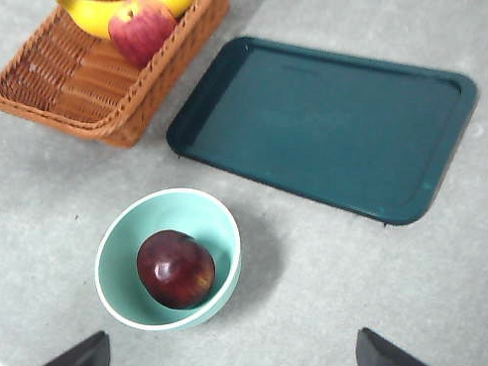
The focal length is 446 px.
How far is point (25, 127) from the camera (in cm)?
54.8
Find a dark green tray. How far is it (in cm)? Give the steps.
Location: (324, 123)
Edge pixels: (202, 77), (452, 158)
Apparent span = √((452 − 202)² + (158 − 77)²) = 263 px
Physical span ≈ 27.0 cm
Depth = focal length × physical span ÷ apparent span = 446 × 27.0 ÷ 263 = 45.8 cm
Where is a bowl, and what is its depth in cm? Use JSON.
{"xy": [121, 239], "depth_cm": 38.9}
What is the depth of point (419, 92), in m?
0.413
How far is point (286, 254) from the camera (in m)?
0.382
